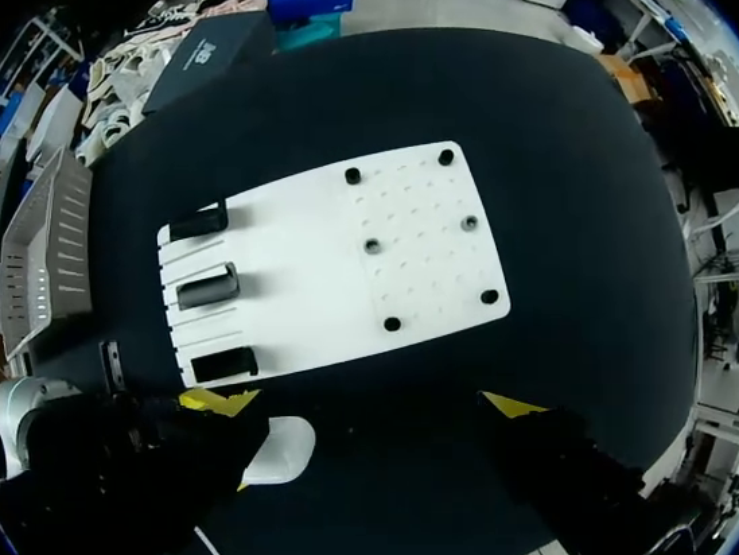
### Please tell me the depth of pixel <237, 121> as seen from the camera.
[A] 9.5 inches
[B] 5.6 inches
A

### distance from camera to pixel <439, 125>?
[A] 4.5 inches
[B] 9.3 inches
B

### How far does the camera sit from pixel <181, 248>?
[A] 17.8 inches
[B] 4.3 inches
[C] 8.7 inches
C

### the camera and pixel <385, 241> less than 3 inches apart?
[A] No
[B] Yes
A

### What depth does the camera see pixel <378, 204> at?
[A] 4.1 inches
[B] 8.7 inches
B

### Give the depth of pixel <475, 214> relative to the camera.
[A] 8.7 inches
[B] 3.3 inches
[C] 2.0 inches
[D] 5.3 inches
A

